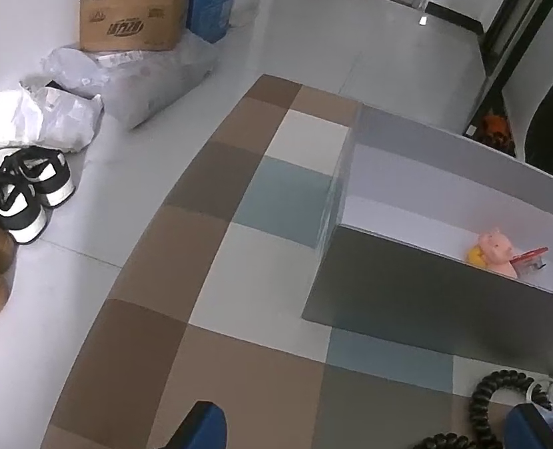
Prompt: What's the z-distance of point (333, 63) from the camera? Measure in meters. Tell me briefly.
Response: Seen from the camera, point (333, 63) lies at a depth of 1.350 meters.

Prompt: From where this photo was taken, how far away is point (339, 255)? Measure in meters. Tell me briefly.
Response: From the lens, point (339, 255) is about 0.151 meters away.

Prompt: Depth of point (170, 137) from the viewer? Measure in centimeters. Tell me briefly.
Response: Measured from the camera, point (170, 137) is 94.9 centimeters away.

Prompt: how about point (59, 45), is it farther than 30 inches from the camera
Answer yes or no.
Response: Yes

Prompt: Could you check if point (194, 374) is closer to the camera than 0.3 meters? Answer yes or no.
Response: Yes

